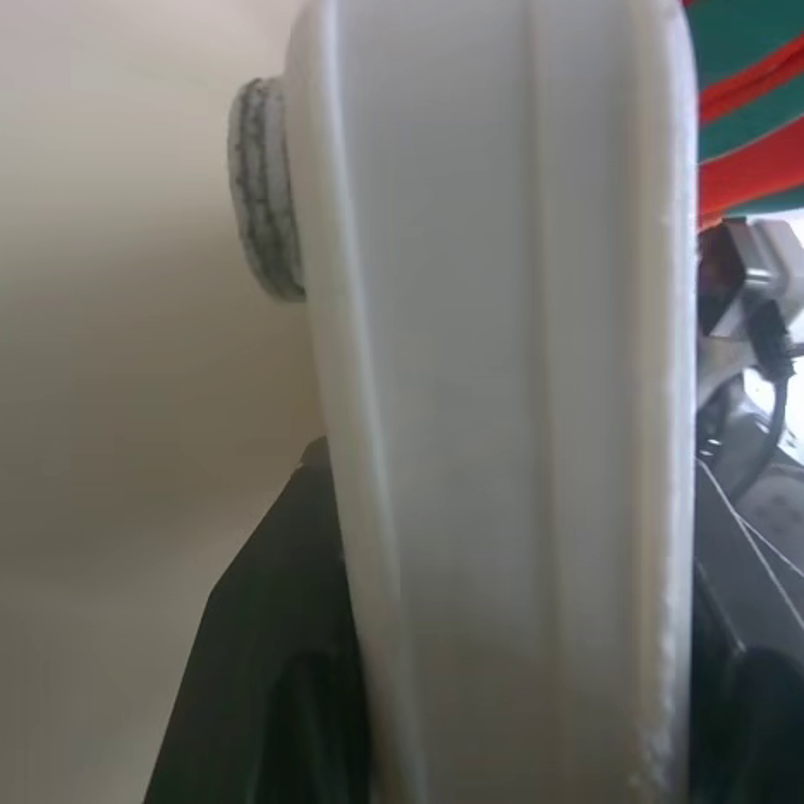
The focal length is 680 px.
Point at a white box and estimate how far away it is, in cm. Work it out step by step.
Location: (512, 409)
Endpoints: (320, 391), (693, 391)
Size in the image = 693 − 320 = 373 px
Actual size ≈ 3.1 cm
Depth = focal length × actual size / size in the image = 680 × 3.1 / 373 = 5.7 cm
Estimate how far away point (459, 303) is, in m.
0.056
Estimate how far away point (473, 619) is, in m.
0.058
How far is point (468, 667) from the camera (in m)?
0.058
